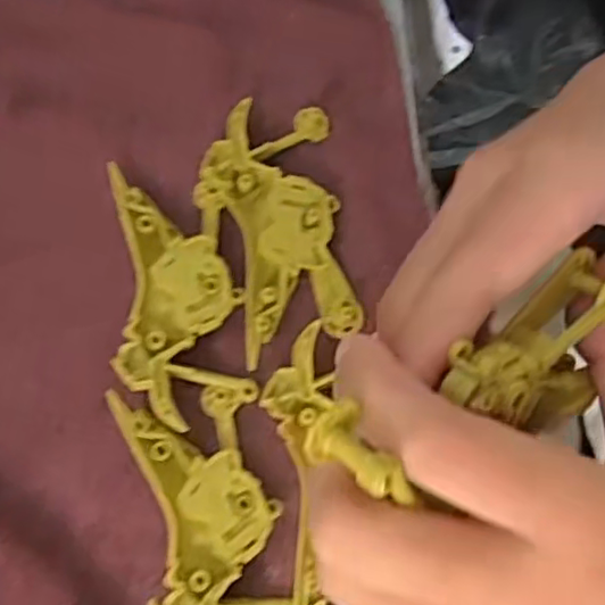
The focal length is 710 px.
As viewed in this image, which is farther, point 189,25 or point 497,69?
point 497,69

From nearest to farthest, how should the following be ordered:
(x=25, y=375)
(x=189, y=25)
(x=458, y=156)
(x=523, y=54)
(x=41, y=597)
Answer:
(x=41, y=597), (x=25, y=375), (x=189, y=25), (x=458, y=156), (x=523, y=54)

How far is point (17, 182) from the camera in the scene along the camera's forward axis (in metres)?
0.292

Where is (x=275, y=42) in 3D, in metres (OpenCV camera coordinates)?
(-0.012, -0.114, 0.310)

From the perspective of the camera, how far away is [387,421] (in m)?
0.150

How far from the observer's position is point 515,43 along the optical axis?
3.340ft

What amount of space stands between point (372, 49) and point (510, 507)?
0.223 m

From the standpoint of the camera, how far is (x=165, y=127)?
0.304 m

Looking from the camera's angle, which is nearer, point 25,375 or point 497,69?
point 25,375

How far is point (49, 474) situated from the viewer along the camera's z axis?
10.52 inches

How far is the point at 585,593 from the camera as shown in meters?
0.149

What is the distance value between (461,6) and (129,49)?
2.674ft

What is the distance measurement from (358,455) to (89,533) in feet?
0.519

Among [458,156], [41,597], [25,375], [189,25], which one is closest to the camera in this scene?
[41,597]

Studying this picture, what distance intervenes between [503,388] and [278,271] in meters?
0.135

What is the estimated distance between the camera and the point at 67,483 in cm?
26.7

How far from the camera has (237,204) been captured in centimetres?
28.7

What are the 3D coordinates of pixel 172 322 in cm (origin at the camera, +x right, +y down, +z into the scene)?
(-5.2, 0.8, 28.0)

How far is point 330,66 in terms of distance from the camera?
30.8 cm

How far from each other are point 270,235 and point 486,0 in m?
0.861

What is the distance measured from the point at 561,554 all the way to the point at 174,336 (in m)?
0.171

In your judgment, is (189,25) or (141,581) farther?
(189,25)

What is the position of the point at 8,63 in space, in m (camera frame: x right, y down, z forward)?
(-0.128, -0.104, 0.298)
